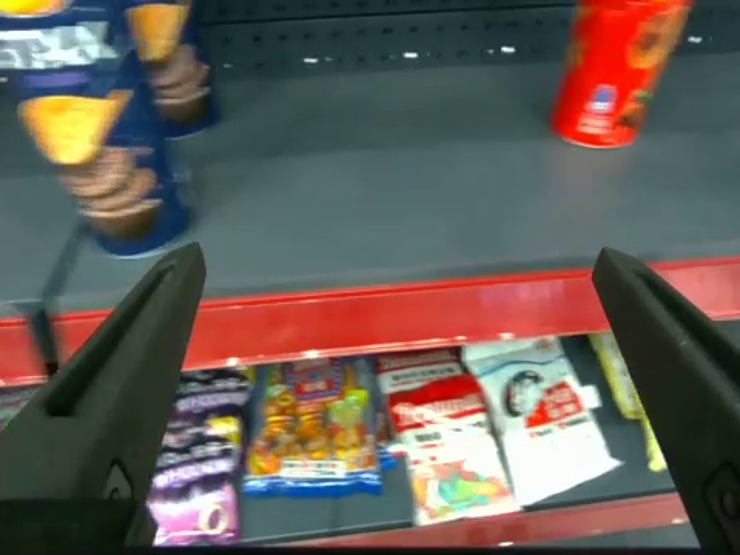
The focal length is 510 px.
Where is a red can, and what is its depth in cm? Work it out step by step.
Pixel: (623, 30)
Edge pixels: (566, 55), (657, 78)
Size in pixels = sqrt((657 - 566)^2 + (78 - 55)^2) = 94 px
Actual size: about 6.6 cm
Depth = focal length * actual size / size in pixels = 510 * 6.6 / 94 = 35.8 cm
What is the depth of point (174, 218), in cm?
31.0
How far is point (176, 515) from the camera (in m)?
0.590
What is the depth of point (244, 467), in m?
0.630
